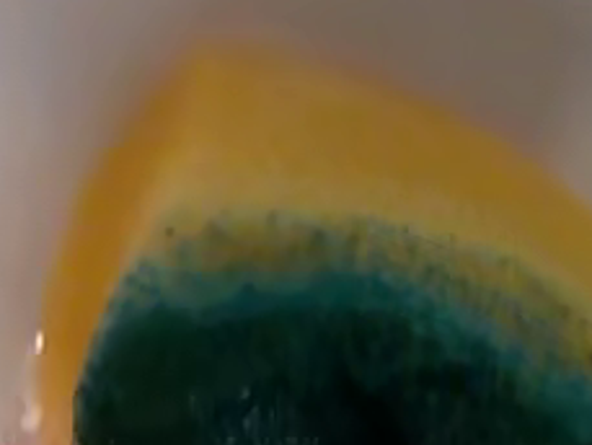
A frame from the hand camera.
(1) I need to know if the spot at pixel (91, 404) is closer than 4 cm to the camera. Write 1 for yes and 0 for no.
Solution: 0
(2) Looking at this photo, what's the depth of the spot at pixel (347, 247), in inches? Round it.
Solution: about 4 in
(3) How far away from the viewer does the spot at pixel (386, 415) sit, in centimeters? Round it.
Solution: about 9 cm
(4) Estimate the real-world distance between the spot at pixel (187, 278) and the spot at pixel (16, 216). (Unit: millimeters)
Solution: about 22 mm
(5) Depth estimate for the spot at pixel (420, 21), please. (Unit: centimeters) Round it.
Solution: about 10 cm
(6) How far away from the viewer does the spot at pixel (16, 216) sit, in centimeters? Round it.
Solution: about 10 cm
